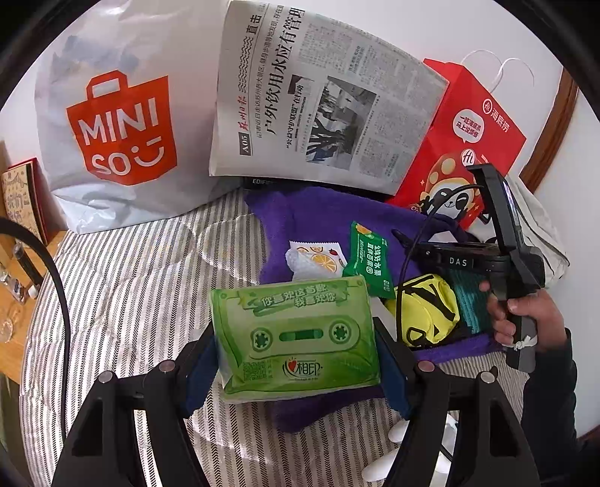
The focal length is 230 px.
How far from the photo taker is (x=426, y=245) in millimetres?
242

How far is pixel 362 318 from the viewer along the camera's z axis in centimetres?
9.5

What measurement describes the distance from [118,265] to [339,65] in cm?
29.7

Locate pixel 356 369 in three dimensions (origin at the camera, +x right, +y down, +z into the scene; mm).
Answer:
(25, 46, 88)

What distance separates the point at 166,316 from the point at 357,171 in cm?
26.2

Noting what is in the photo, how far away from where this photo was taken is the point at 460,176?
284mm

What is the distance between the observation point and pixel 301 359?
8.9cm

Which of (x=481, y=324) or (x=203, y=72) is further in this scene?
(x=481, y=324)

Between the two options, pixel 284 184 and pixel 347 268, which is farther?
pixel 284 184

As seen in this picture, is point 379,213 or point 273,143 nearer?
point 273,143

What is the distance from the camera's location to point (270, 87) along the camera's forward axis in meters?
0.175

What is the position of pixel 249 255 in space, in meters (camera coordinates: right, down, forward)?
(-0.046, -0.005, 0.225)

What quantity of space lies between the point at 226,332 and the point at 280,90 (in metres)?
0.217

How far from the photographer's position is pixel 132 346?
0.446ft

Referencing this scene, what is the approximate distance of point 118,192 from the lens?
0.161 meters

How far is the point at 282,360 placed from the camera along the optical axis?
0.089m

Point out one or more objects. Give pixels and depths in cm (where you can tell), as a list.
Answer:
- wooden side table (14, 353)
- Miniso bag (120, 124): 10.3 cm
- green tissue pack (296, 337): 9.1 cm
- yellow mesh pouch (424, 311)
- purple towel (323, 214): 27.1 cm
- newspaper (319, 97): 19.6 cm
